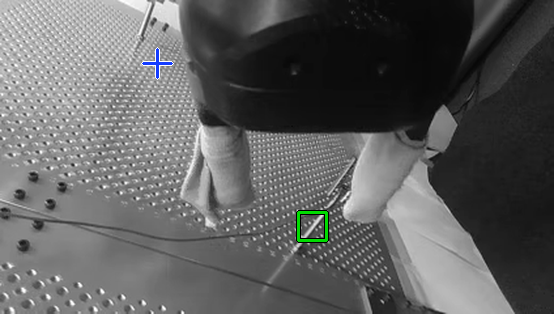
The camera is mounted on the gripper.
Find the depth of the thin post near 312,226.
54.3 cm, roughly.

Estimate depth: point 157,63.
Looks like 80.2 cm.

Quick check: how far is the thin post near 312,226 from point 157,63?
Close to 48.8 cm.

